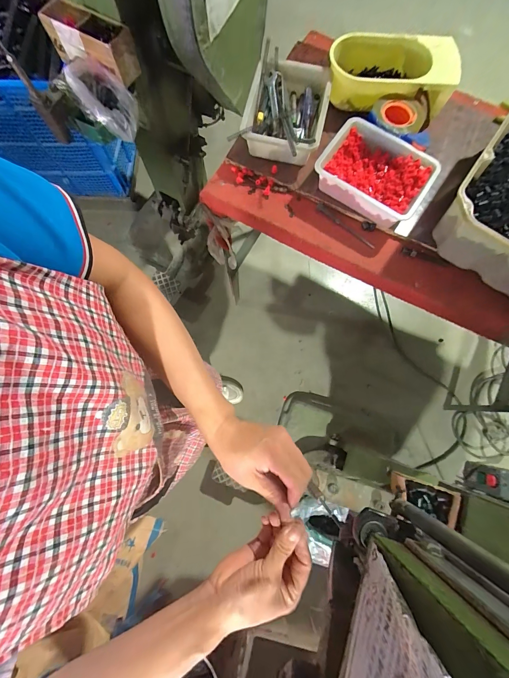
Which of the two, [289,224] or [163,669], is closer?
[163,669]

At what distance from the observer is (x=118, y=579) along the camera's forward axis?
1.092 metres

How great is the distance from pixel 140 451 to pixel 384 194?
713 millimetres

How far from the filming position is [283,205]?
0.682m

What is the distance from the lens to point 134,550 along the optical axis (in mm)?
1108

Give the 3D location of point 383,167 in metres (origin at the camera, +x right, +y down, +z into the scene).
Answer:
(0.298, -0.396, 0.665)

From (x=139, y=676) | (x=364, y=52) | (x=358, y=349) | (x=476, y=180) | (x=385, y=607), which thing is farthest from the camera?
(x=358, y=349)

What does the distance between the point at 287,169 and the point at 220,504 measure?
1.267 metres

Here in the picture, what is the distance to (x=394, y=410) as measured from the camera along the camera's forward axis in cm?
129.9

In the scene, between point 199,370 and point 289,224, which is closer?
point 199,370

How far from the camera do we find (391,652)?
0.401 ft

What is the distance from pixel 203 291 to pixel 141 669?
1318mm

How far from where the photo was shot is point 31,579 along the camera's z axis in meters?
0.173

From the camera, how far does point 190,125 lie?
99.4cm

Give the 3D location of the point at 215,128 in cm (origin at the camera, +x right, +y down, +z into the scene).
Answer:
(-16.3, -88.1, 120.8)

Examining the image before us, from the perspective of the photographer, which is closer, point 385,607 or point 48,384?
point 385,607

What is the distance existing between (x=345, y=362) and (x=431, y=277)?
2.415 feet

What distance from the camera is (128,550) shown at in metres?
1.105

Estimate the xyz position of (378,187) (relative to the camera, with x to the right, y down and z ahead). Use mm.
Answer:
(284, -349, 662)

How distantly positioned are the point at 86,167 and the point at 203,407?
4.902ft

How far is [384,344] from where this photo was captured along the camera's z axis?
1.385 meters

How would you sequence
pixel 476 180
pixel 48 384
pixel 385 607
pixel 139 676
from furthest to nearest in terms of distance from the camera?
pixel 476 180
pixel 139 676
pixel 48 384
pixel 385 607

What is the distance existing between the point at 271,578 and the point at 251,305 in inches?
48.35
